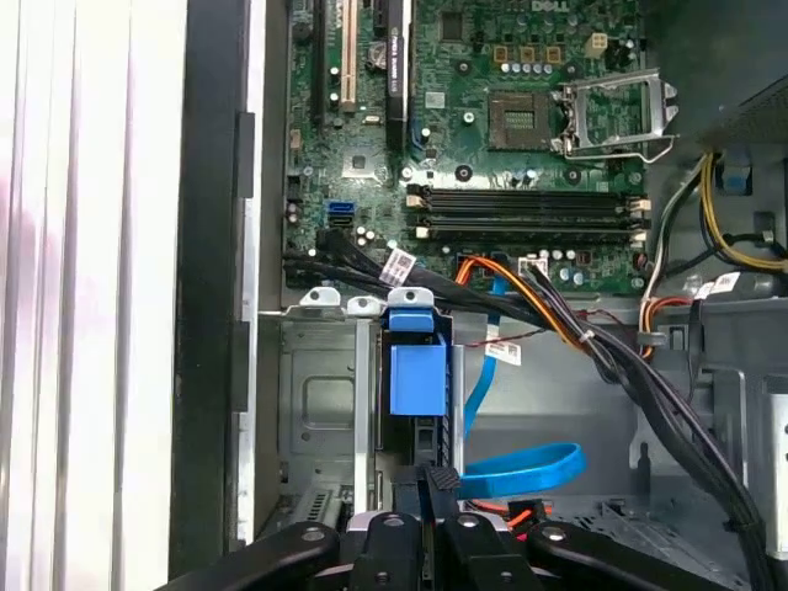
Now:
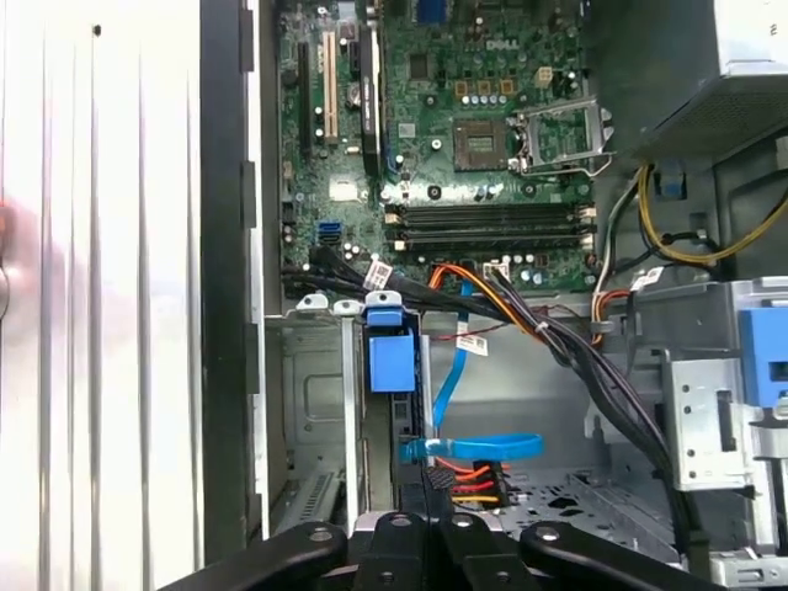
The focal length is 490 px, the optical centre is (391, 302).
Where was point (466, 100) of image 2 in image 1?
[505, 68]
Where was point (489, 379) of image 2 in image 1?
[517, 391]
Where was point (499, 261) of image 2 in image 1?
[536, 256]
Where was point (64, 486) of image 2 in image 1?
[25, 490]
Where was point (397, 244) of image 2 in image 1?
[418, 231]
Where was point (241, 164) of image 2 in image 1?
[237, 115]
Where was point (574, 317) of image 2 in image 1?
[617, 324]
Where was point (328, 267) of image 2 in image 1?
[337, 254]
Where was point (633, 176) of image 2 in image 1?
[694, 166]
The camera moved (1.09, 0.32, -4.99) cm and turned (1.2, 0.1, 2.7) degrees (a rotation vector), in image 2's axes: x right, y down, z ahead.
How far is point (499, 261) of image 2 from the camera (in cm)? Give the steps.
Match in image 1: (536, 256)
Lens distortion: small
With the camera's turn undone = (536, 256) rotated by (-1.2, -0.1, -2.7) degrees = (533, 260)
Shift in x = 533 - 499 = 34 px
Pixels from centre = 533 - 391 = 142 px
Depth = (focal length × move right - pixels from centre × move ahead) / shift = (490 × 1.09 - 142 × (-4.99)) / 34 = (534.1 - (-708.58)) / 34 = 1242.68 / 34 = 36.5 cm
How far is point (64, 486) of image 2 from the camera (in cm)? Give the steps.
Match in image 1: (25, 490)
Lens distortion: small
With the camera's turn undone = (25, 490) rotated by (-1.2, -0.1, -2.7) degrees = (30, 519)
Shift in x = 30 - 64 = -34 px
Pixels from centre = 30 - 391 = -361 px
Depth = (focal length × move right - pixels from centre × move ahead) / shift = (490 × 1.09 - (-361) × (-4.99)) / (-34) = (534.1 - 1801.39) / (-34) = -1267.29 / (-34) = 37.3 cm
